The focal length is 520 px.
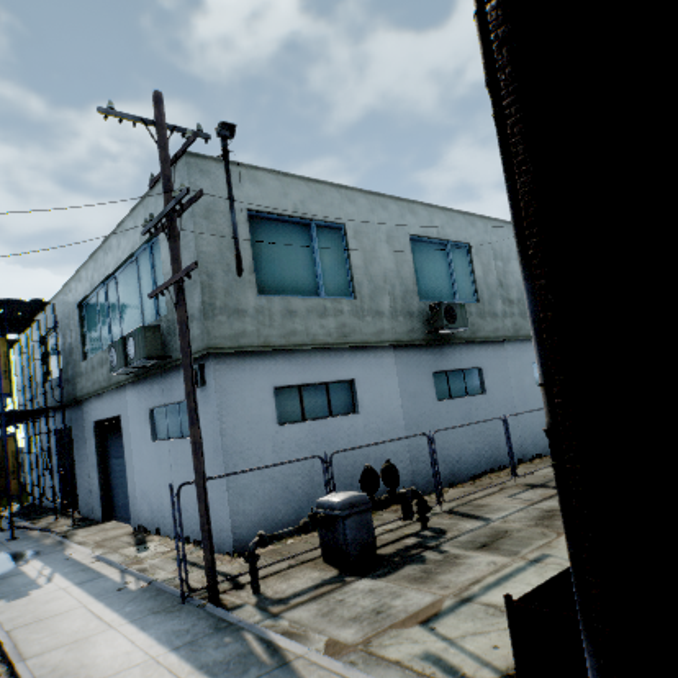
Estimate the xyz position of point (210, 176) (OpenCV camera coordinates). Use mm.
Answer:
(-3299, -4159, 13549)

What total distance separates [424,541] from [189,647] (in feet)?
18.8

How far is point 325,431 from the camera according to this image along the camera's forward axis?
14.5 meters

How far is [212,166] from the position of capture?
537 inches

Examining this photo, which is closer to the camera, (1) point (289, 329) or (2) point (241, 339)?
(2) point (241, 339)

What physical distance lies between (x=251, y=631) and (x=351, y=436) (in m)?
7.65

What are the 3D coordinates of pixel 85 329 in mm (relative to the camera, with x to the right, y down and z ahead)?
(-10264, -345, 21119)

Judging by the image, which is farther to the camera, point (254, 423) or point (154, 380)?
point (154, 380)

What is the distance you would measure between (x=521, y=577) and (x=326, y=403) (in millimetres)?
7496

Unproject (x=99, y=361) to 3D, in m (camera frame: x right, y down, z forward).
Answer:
(-8.86, 0.83, 19.19)

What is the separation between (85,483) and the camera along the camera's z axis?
21.7 m

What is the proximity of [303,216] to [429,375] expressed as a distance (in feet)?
22.3

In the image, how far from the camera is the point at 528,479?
1725cm

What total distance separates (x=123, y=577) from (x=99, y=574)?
3.42ft

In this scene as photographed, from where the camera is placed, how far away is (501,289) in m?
21.4

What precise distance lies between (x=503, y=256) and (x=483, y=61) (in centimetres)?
1840

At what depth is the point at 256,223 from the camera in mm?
14457

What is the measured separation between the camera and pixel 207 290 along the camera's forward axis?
12.9m

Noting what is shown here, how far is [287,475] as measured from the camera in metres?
13.5

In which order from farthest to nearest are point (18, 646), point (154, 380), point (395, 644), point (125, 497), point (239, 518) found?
point (125, 497) → point (154, 380) → point (239, 518) → point (18, 646) → point (395, 644)

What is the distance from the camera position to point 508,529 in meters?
11.6

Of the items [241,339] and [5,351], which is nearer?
[241,339]

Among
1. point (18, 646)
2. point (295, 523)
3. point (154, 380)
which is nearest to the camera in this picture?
point (18, 646)
